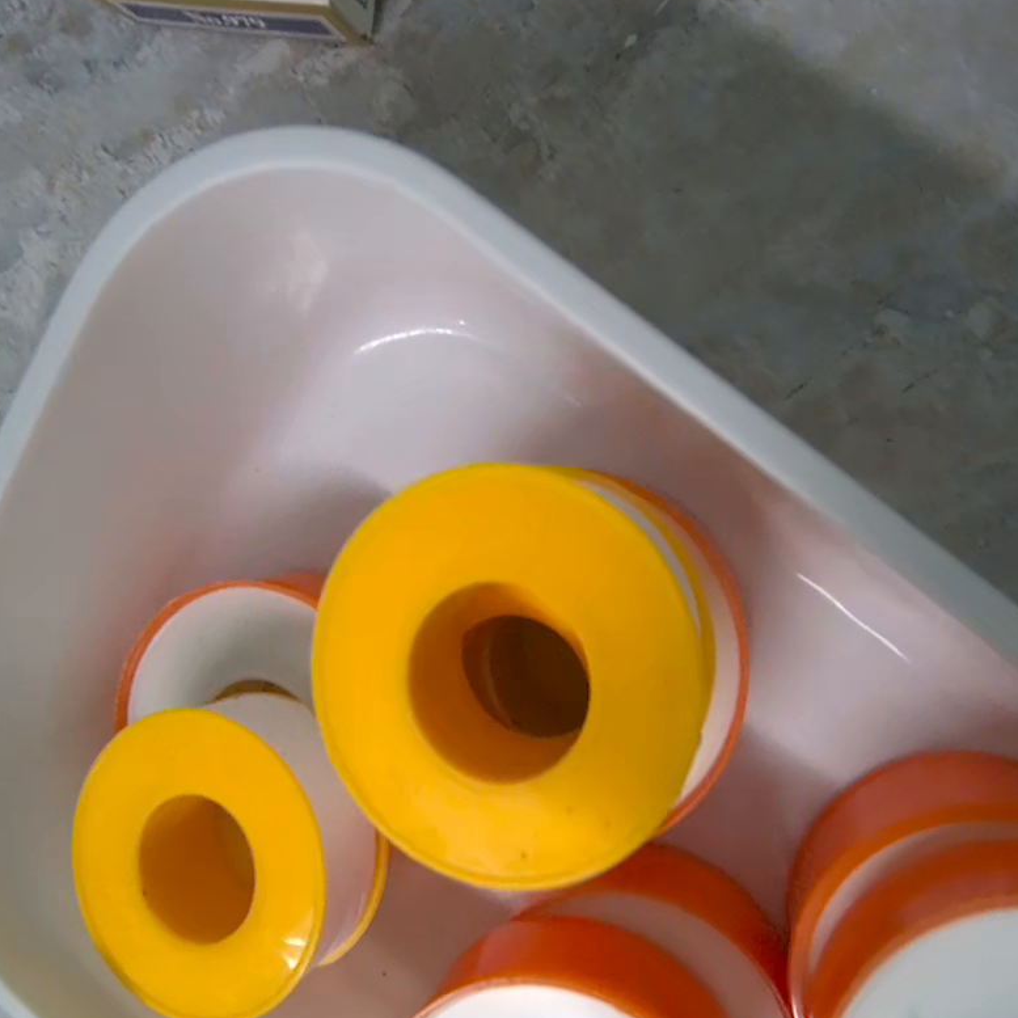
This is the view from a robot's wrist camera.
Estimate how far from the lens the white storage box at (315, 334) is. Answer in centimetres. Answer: 19.0 centimetres
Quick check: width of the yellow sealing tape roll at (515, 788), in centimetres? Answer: 6.2 centimetres
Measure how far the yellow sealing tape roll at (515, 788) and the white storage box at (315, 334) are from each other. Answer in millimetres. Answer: 109 millimetres
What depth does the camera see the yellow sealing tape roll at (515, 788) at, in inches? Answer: 5.3 inches
